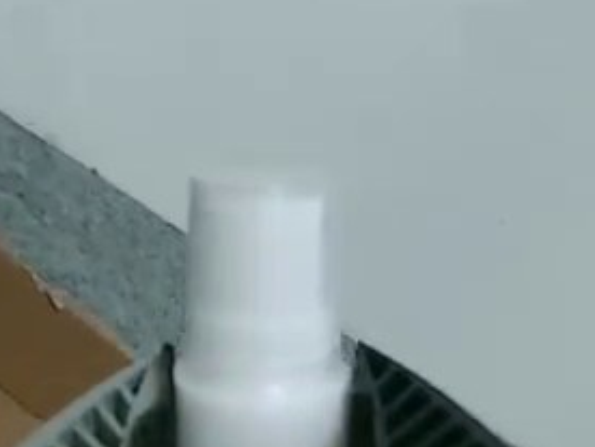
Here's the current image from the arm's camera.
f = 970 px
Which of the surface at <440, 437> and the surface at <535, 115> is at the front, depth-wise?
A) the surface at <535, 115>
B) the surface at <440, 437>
B)
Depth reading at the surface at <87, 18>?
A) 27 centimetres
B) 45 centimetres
B)
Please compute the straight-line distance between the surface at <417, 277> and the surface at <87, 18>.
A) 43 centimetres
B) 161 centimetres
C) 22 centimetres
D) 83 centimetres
C)
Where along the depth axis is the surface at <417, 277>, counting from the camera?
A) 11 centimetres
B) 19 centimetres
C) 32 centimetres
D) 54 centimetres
D)
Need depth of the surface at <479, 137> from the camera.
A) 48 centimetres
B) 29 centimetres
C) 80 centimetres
A)
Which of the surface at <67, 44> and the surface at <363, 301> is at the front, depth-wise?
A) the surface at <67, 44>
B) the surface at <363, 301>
A)
